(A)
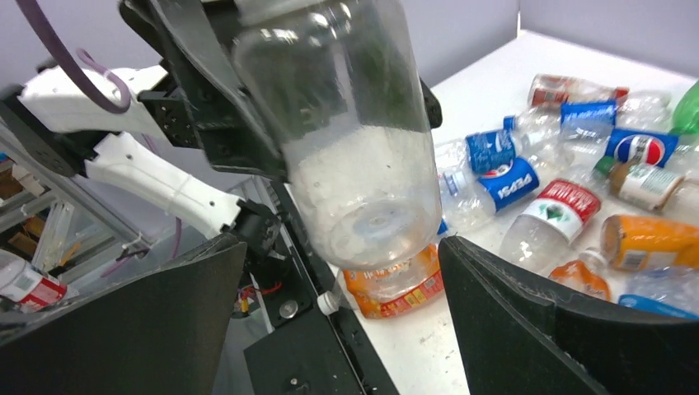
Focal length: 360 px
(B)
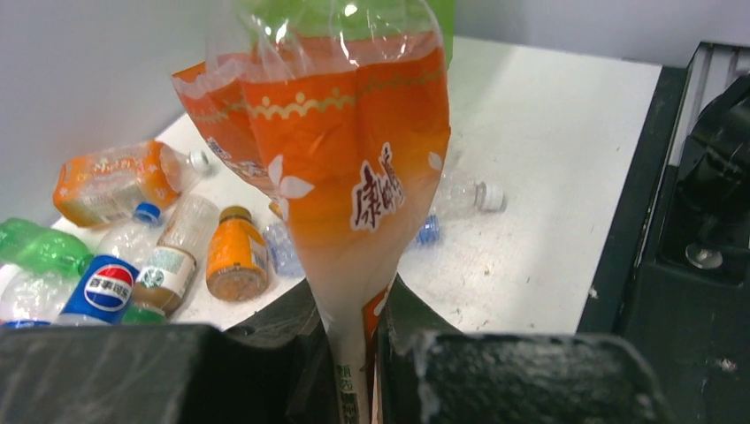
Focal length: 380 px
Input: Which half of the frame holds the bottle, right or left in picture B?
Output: left
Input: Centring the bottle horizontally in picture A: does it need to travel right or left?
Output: left
